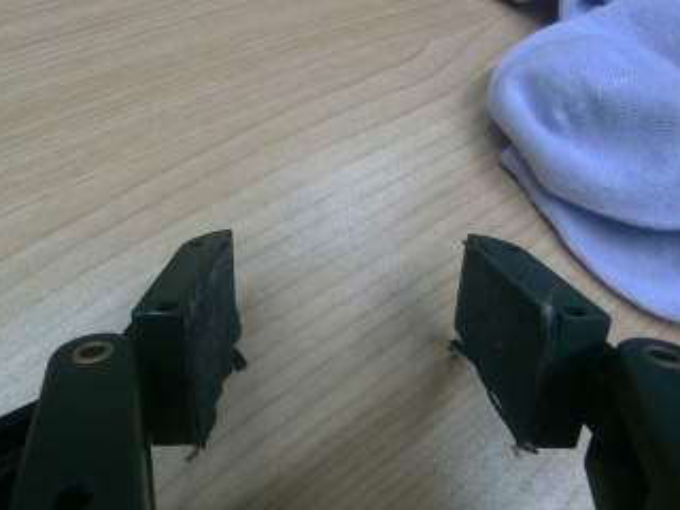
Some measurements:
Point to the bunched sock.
(642, 137)

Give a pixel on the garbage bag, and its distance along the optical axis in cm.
No garbage bag in this image

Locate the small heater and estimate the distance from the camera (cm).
No small heater in this image

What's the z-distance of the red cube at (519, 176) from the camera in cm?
Not found

